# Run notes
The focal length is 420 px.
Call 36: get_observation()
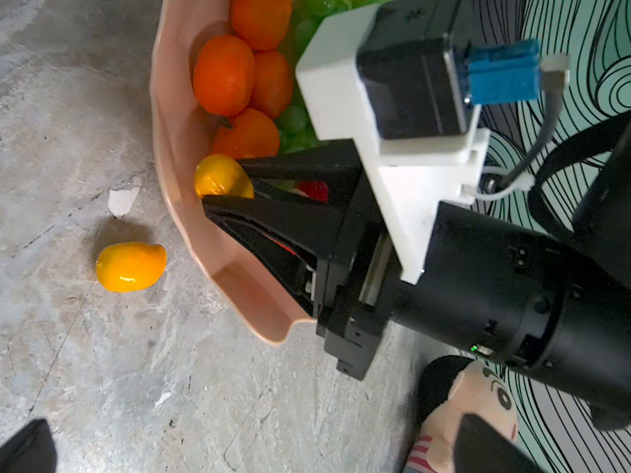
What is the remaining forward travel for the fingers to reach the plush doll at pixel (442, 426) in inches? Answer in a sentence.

The approach depth from the fingertips to the plush doll at pixel (442, 426) is about 9.0 inches.

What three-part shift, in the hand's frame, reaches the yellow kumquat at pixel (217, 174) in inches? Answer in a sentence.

The move that takes the tool tip to the yellow kumquat at pixel (217, 174), in its own frame, is 0.7 inches to the left, 0.0 inches up and 5.3 inches forward.

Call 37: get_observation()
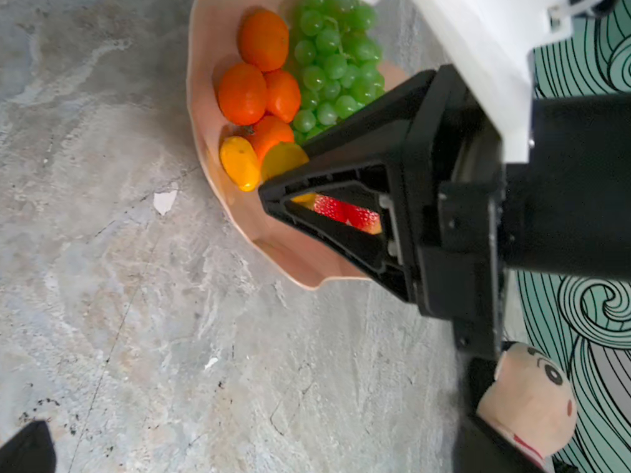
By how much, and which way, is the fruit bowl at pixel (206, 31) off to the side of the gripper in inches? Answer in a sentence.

The lateral move that lines the hand up with the fruit bowl at pixel (206, 31) is 1.2 inches to the left.

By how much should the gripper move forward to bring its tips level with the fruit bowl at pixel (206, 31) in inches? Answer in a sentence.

To be level with the fruit bowl at pixel (206, 31), the gripper must still advance 9.6 inches.

